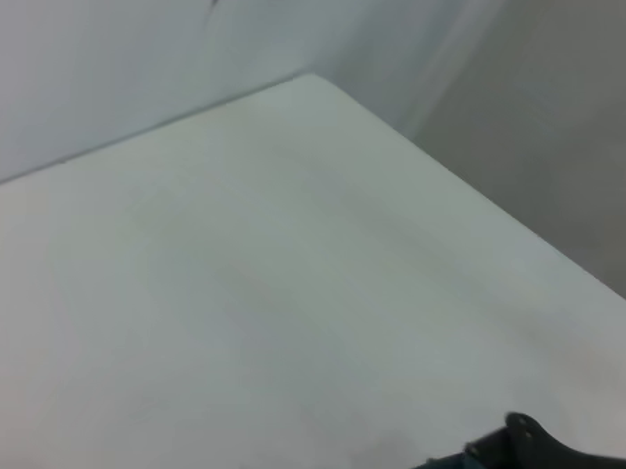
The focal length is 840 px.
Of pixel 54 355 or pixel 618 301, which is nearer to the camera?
pixel 54 355

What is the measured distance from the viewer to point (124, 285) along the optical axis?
0.475 metres

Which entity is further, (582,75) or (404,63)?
(582,75)

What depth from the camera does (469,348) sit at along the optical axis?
0.603m

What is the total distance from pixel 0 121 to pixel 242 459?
0.704 feet

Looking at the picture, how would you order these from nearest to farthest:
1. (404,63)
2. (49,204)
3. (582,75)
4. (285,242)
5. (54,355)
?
(54,355) < (49,204) < (285,242) < (404,63) < (582,75)

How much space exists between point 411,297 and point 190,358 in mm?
209

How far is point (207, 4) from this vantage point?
21.28 inches

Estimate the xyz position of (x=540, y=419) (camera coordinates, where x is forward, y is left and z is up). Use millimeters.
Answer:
(580, -154, -126)

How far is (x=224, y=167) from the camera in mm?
619

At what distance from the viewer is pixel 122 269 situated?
484 mm

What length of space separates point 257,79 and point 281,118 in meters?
0.038

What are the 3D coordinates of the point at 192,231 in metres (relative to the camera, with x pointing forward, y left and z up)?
(0.544, 0.078, 0.002)

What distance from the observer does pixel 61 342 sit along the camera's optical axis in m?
0.423

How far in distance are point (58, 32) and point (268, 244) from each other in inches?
8.24

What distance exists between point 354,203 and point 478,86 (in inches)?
36.58

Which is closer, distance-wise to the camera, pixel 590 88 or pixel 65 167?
pixel 65 167

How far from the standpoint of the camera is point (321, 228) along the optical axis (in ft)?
2.051

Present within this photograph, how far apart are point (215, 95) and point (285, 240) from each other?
5.67 inches

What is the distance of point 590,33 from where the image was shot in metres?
1.420

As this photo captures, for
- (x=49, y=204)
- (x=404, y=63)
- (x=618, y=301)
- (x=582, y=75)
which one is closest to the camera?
(x=49, y=204)

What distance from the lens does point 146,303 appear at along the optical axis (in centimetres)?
47.4

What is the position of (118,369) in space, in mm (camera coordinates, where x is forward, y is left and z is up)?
(428, 99, -69)
